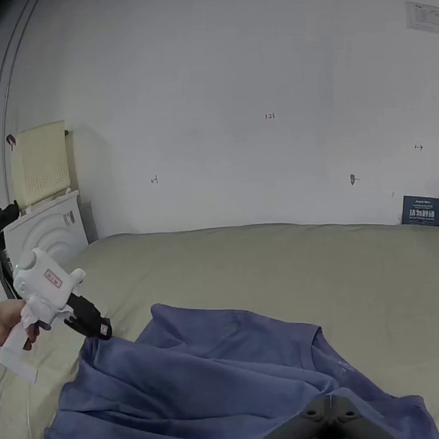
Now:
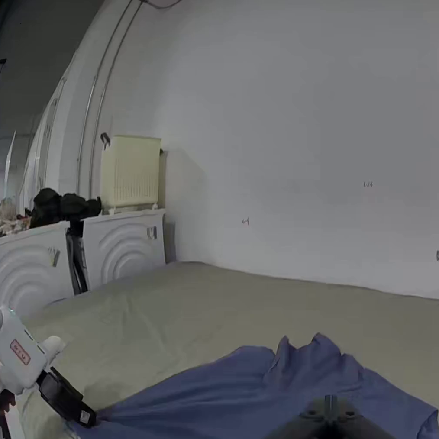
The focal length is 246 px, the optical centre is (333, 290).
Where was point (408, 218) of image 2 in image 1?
[316, 146]
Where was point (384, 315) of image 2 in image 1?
[294, 248]
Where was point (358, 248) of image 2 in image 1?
[268, 184]
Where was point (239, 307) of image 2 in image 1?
[151, 269]
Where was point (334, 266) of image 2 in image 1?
[247, 207]
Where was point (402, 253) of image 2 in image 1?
[314, 182]
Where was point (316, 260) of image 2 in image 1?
[228, 205]
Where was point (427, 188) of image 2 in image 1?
[333, 113]
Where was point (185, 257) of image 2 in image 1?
[105, 233]
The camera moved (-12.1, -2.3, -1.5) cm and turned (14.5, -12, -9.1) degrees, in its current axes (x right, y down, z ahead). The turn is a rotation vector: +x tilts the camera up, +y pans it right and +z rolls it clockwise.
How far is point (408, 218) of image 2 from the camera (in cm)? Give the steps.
In image 1: (316, 146)
Lens distortion: too large to triangulate
Depth by eye ≈ 101.8 cm
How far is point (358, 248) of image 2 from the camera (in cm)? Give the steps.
In image 1: (268, 184)
Lens distortion: too large to triangulate
Depth by eye ≈ 111.7 cm
